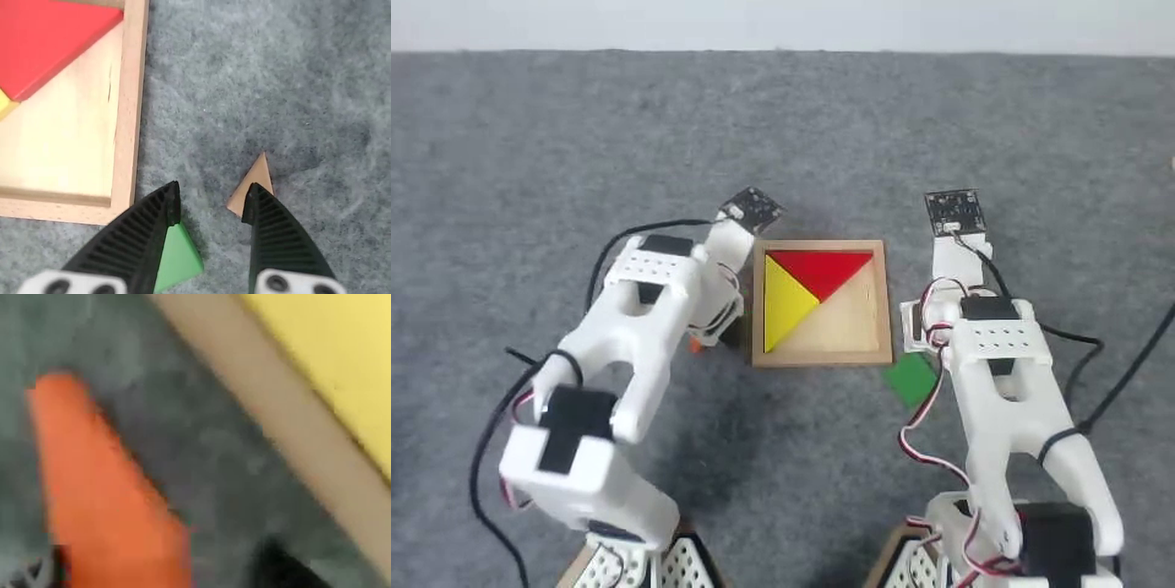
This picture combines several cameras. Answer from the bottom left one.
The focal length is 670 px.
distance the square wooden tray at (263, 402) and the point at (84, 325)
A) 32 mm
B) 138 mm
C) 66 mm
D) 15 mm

A

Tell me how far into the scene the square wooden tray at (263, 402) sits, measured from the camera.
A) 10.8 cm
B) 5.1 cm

A

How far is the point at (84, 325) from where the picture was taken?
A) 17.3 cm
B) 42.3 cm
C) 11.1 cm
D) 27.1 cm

C

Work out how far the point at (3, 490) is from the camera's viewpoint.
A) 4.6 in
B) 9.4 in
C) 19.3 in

A

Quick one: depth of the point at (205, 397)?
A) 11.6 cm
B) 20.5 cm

A

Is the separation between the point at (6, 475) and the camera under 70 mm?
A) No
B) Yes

A

